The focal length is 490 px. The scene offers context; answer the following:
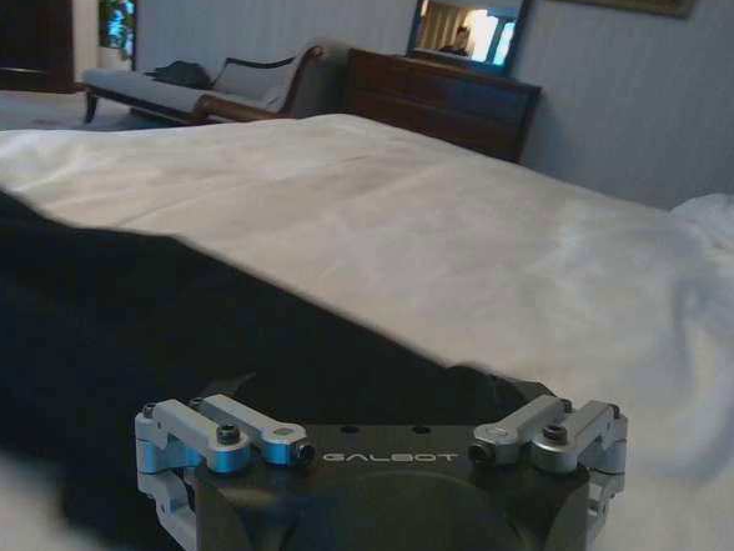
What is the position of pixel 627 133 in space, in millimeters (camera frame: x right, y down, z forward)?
(1596, -875, 3028)

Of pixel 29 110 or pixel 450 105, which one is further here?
pixel 29 110

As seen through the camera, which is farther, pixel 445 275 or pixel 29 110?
pixel 29 110

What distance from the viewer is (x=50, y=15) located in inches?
155.42

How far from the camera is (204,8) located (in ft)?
12.108

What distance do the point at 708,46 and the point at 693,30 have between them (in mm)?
124

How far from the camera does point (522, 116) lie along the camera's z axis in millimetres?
2753

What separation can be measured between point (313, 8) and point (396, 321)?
3602mm

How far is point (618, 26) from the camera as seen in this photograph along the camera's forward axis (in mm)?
2878

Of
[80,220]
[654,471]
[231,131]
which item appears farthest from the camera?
[231,131]

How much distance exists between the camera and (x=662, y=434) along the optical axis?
1.119ft

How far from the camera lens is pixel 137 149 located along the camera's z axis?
677 millimetres

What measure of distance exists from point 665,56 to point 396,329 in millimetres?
3256

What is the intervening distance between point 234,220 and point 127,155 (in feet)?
0.779

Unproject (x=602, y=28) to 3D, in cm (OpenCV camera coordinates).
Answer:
(139.2, -146.6, 290.6)

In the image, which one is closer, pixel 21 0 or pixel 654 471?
pixel 654 471

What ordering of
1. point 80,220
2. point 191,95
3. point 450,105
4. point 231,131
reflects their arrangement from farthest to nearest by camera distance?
point 191,95 > point 450,105 > point 231,131 > point 80,220

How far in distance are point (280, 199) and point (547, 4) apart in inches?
120.53

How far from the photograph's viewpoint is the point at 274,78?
140.82 inches

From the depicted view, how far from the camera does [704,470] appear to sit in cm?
31.5

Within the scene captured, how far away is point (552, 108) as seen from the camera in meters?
3.123

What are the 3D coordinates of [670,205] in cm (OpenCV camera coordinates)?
(186.6, -43.0, 304.2)

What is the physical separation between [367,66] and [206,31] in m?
1.615
